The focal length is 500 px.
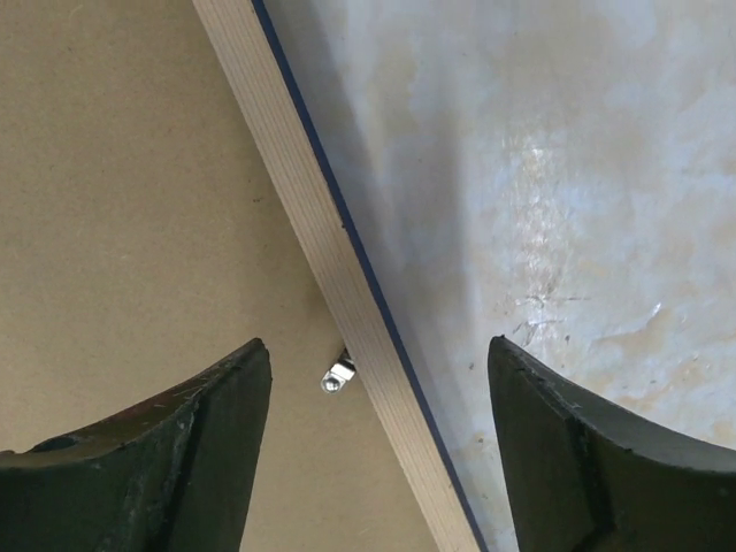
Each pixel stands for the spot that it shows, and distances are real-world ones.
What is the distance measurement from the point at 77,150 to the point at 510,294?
15.2 cm

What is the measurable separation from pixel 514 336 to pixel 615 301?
0.037 m

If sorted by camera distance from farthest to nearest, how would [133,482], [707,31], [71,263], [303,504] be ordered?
[303,504], [71,263], [707,31], [133,482]

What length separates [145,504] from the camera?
0.073m

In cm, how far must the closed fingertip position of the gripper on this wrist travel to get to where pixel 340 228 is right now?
4.1

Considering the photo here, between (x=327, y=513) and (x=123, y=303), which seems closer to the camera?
(x=123, y=303)

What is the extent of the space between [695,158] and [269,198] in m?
0.138

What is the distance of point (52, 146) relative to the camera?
16.5 centimetres

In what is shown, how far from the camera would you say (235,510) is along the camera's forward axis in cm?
11.5

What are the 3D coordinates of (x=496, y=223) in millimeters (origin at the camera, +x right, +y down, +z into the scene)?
(43, -17, 164)

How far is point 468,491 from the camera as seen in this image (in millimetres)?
200

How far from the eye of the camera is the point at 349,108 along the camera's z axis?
0.512 feet

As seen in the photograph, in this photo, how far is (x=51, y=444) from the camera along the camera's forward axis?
0.251ft

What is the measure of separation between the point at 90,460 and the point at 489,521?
0.184 m

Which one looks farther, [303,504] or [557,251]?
[303,504]

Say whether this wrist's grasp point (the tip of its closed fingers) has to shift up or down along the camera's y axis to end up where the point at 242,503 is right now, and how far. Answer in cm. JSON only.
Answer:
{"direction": "down", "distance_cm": 3.3}

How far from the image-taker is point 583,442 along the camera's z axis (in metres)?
0.078

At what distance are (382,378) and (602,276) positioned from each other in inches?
3.34

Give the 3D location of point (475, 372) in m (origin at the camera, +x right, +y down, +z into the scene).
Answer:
(0.040, 0.036, 0.183)

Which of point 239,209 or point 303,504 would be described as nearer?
point 239,209

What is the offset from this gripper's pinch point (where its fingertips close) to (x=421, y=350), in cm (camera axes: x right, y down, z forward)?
(1.6, 0.6, 3.3)

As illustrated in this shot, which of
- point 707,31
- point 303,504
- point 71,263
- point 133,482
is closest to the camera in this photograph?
point 133,482

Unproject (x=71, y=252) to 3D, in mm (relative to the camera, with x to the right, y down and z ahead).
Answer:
(-102, -8, 176)

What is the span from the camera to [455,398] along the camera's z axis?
187 mm

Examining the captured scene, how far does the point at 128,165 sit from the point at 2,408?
0.111 metres

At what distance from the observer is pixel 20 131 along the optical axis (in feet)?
0.539

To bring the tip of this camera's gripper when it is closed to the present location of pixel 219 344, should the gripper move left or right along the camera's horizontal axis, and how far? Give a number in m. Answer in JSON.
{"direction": "left", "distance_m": 0.058}
